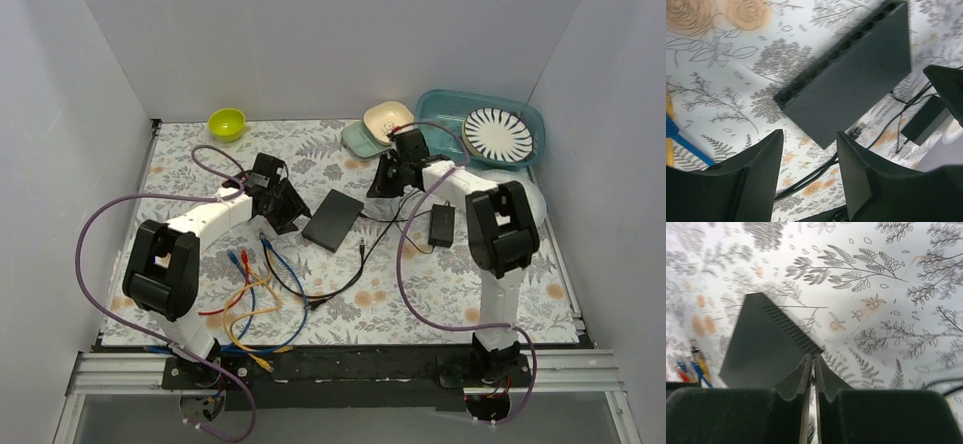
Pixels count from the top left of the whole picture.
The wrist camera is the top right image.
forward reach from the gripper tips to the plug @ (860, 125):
9.4 cm
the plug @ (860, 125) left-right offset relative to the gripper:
8.2 cm right
